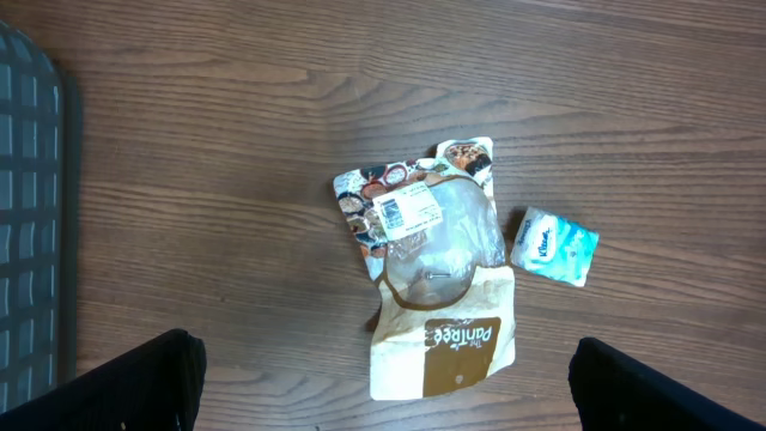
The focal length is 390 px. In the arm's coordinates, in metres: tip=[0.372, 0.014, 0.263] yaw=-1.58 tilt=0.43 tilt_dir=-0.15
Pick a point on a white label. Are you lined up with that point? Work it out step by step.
White label: pixel (408, 210)
Where the gripper would land: (365, 246)
Gap right in the image ≈ 0.035 m
Gap up in the image ≈ 0.032 m
Image right, in the arm's axes = (cos(yaw), sin(yaw)) = (cos(-1.58), sin(-1.58)) = (-0.009, -1.000)
Image up, in the arm's axes = (-sin(yaw), cos(yaw)) = (1.000, -0.009)
Move = gap right × image right + gap up × image up = 0.035 × (-0.009, -1.000) + 0.032 × (1.000, -0.009) = (0.032, -0.035) m
Target = tip + move = (0.372, 0.014) + (0.032, -0.035) = (0.404, -0.021) m
Length of the move = √(0.032² + (-0.035)²) = 0.047 m
Lined up (within 0.02 m)? 0.047 ≥ 0.02, so no
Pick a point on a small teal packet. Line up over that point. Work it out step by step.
Small teal packet: pixel (554, 246)
Where the gripper would land: (365, 246)
Gap right in the image ≈ 0.162 m
Gap up in the image ≈ 0.002 m
Image right, in the arm's axes = (cos(yaw), sin(yaw)) = (cos(-1.58), sin(-1.58)) = (-0.009, -1.000)
Image up, in the arm's axes = (-sin(yaw), cos(yaw)) = (1.000, -0.009)
Move = gap right × image right + gap up × image up = 0.162 × (-0.009, -1.000) + 0.002 × (1.000, -0.009) = (0.001, -0.162) m
Target = tip + move = (0.372, 0.014) + (0.001, -0.162) = (0.373, -0.148) m
Length of the move = √(0.001² + (-0.162)²) = 0.162 m
Lined up to begin with (within 0.02 m)? 0.162 ≥ 0.02, so no
